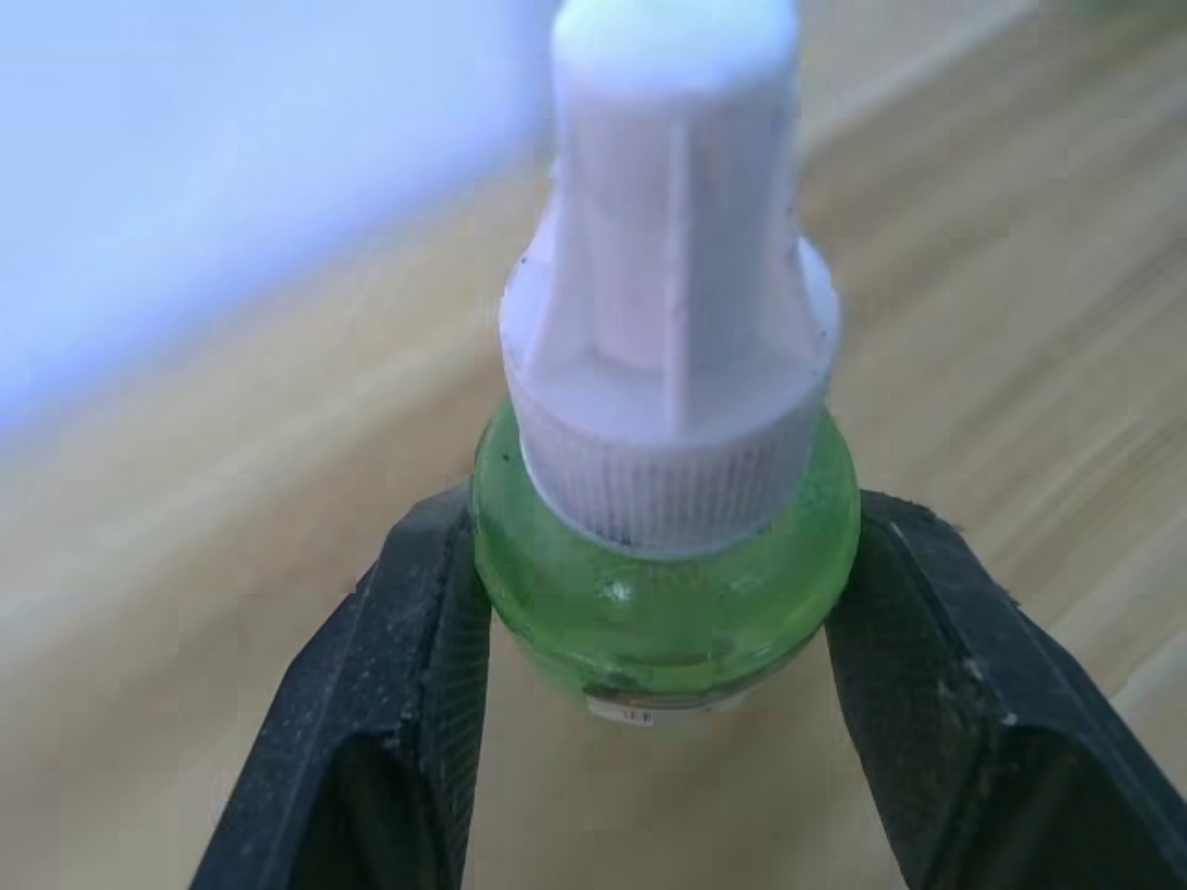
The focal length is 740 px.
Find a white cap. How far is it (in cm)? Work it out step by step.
Position in the image: (677, 434)
Edge pixels: (512, 279), (828, 279)
Apparent size = 828 - 512 = 316 px
Physical size: about 2.6 cm
Depth = focal length * physical size / apparent size = 740 * 2.6 / 316 = 6.1 cm
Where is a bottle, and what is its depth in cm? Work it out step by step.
Position in the image: (670, 505)
Edge pixels: (505, 362), (831, 362)
Apparent size = 831 - 505 = 326 px
Physical size: about 2.6 cm
Depth = focal length * physical size / apparent size = 740 * 2.6 / 326 = 5.9 cm
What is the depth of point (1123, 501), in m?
0.13
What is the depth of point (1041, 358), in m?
0.15
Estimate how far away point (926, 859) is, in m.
0.07
